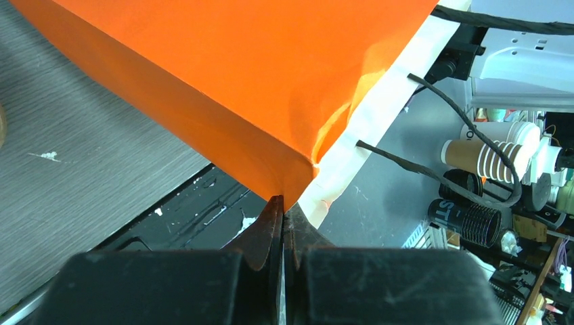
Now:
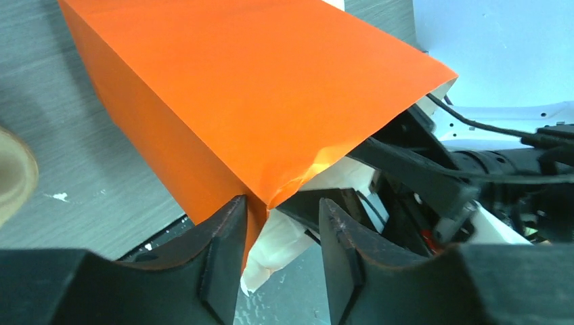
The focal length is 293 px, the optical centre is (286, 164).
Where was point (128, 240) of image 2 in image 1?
[134, 204]
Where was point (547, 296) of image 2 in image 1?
on the gripper
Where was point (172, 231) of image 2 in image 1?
[184, 193]
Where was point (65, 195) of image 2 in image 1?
[54, 154]
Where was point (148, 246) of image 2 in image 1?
[158, 210]
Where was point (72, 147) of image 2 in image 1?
[55, 97]
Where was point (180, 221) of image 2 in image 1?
[191, 182]
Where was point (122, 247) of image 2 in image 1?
[129, 212]
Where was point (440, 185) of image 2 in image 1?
moved
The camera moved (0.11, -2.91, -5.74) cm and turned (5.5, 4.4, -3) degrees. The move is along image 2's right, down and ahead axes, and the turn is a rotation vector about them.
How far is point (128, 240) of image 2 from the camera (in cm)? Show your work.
In image 1: (134, 204)
Lens distortion: small
Corrected for the turn = (134, 204) rotated by (-5.5, -4.4, 3) degrees = (98, 226)
Parallax in x = 98 - 128 = -30 px
Pixels from centre = 98 - 286 = -188 px
Depth = (focal length * move right - pixels from centre * move ahead) / parallax = (293 * 0.11 - (-188) * (-5.74)) / (-30) = (32.23 - 1079.12) / (-30) = -1046.89 / (-30) = 34.9 cm
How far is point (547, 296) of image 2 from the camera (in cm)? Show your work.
In image 1: it moves with the camera, so can't triangulate
Depth by eye ~ 3.0 cm
